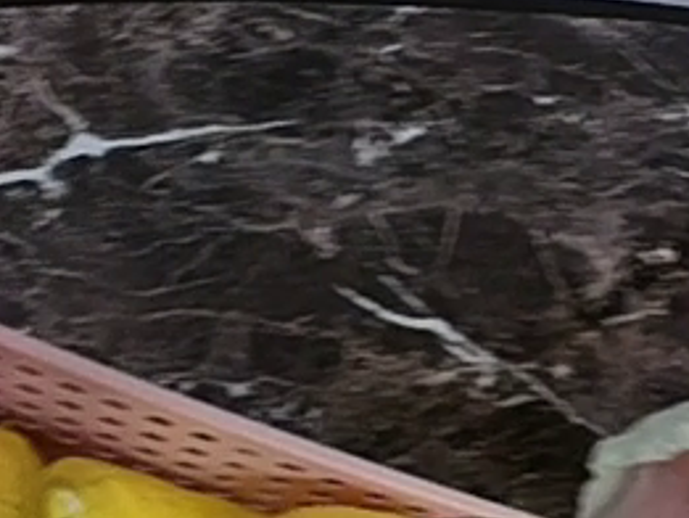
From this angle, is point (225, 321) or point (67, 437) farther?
point (225, 321)

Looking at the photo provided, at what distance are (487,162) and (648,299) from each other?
11.2cm

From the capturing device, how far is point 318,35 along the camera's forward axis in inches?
18.45

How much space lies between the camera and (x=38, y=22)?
417mm

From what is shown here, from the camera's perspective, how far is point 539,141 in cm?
48.5

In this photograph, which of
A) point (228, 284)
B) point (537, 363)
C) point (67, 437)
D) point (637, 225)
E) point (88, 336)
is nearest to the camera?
point (67, 437)

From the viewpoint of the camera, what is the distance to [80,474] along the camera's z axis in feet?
0.888

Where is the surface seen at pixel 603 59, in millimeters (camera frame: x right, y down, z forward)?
(158, -124, 534)

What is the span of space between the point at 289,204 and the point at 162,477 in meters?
0.150

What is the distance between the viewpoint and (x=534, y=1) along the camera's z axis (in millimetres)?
540

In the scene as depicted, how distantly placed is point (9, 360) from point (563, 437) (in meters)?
0.251

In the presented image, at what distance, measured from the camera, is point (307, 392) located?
0.377 metres

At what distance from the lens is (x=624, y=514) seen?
0.346 meters

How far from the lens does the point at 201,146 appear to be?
415mm

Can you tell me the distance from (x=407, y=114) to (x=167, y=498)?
247mm

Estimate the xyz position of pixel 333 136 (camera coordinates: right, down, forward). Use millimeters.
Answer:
(-5, -60, 442)

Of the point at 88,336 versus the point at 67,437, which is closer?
the point at 67,437

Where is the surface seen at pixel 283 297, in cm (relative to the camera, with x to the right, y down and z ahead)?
(-2.6, 1.7, 39.4)

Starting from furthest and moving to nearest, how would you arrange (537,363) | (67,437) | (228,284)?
(537,363) → (228,284) → (67,437)

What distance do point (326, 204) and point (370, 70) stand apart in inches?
3.53

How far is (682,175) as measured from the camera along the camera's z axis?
511 mm

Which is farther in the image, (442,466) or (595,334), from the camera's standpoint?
(595,334)

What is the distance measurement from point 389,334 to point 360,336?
0.046 ft
